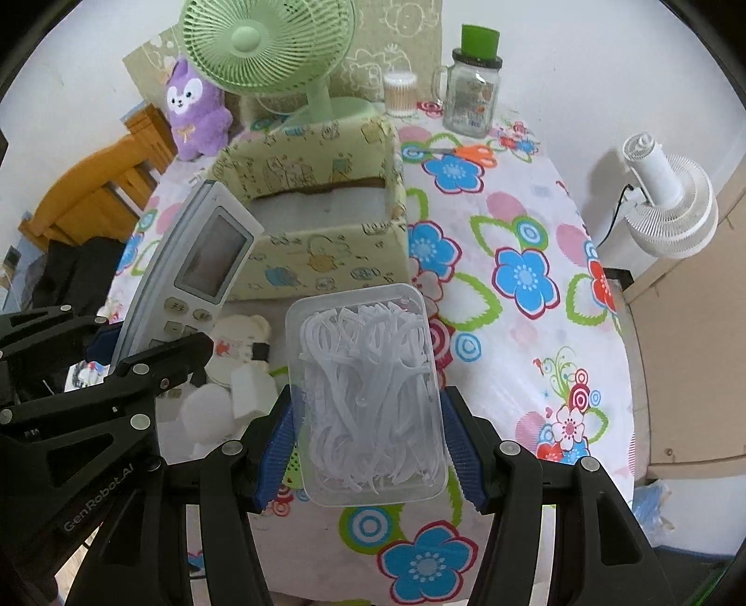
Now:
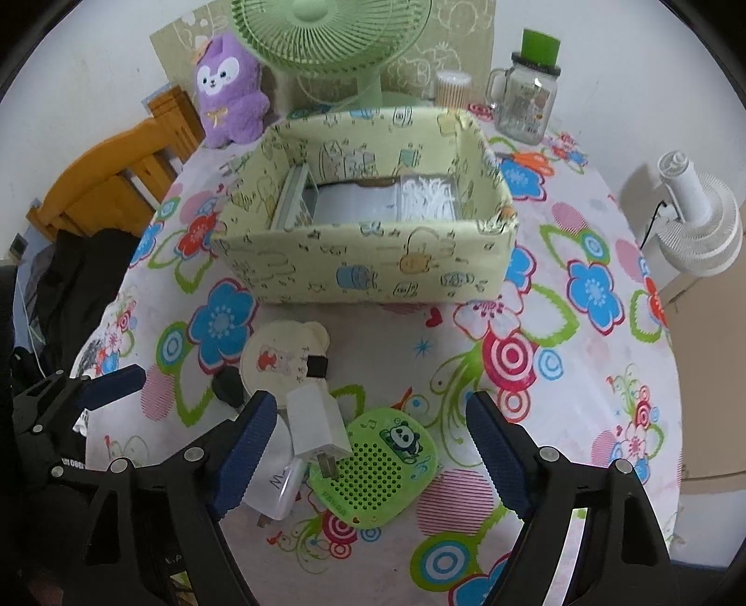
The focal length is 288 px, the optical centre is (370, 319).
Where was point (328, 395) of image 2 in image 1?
[266, 374]
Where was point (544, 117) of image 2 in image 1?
[488, 109]
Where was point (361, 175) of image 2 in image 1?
[302, 184]
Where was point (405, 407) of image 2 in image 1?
hidden
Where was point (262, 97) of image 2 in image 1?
[226, 112]
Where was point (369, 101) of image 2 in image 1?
[316, 111]
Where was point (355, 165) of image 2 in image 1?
[296, 176]
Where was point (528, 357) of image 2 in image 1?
[444, 340]
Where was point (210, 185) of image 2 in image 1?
[182, 197]
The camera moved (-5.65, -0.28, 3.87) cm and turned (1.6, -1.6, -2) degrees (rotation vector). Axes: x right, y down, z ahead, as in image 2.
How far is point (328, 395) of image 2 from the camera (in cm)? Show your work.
In image 1: (266, 374)
Lens distortion: too large to triangulate
Depth ≈ 19.3 cm
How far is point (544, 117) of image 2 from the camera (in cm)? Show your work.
In image 1: (488, 109)
Lens distortion: too large to triangulate
Depth ≈ 27.1 cm
